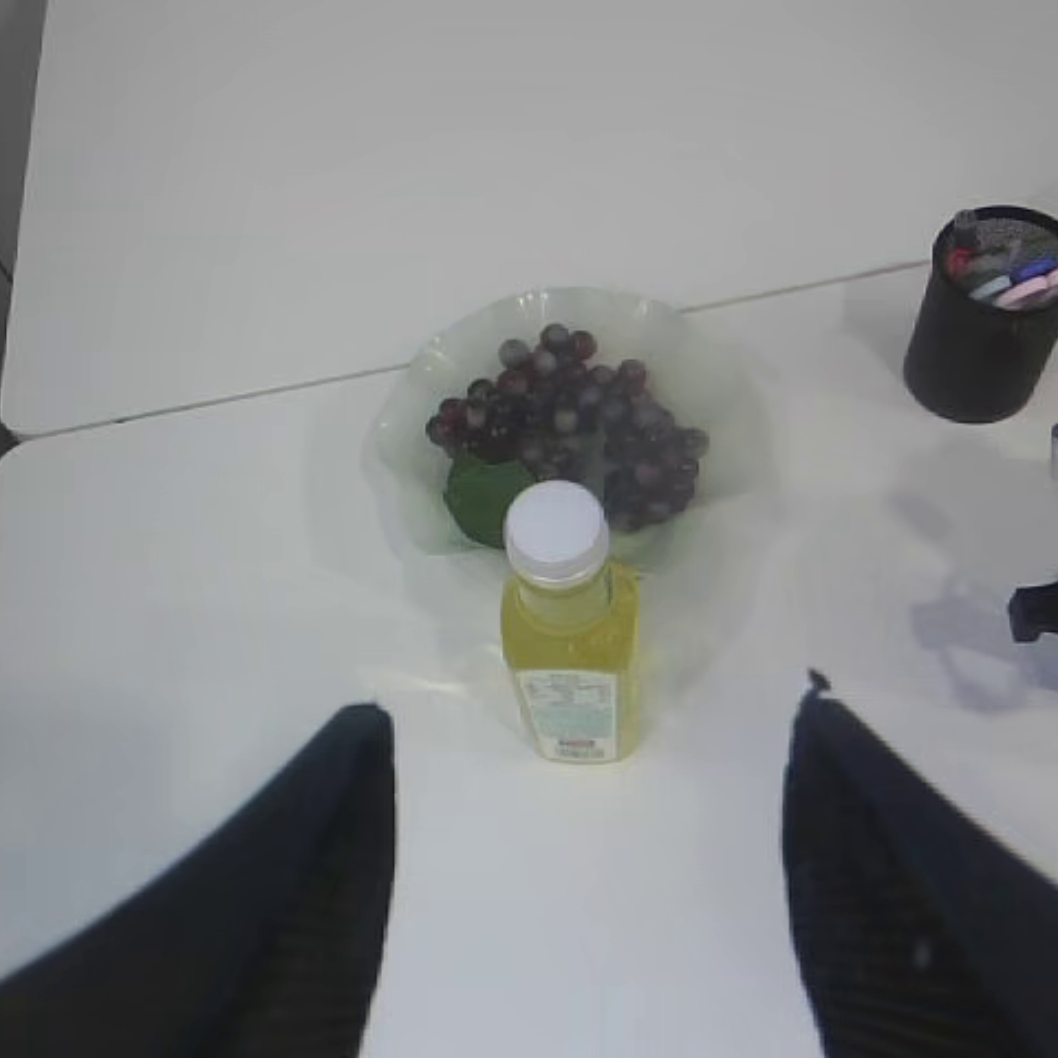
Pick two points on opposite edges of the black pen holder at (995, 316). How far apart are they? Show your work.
True size ~ 8.1 cm
Edge pixels: (928, 283), (1055, 345)
Size in the image = sqrt((1055 - 928)**2 + (345 - 283)**2) = 141 px
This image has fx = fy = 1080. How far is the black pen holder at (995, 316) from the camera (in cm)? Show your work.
Depth = focal length * true size / size in the image = 1080 * 8.1 / 141 = 62.0 cm
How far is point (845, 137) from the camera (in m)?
0.815
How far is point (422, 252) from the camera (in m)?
0.786
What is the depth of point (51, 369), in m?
0.753
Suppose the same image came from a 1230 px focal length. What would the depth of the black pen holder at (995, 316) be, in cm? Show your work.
Depth = focal length * true size / size in the image = 1230 * 8.1 / 141 = 70.7 cm
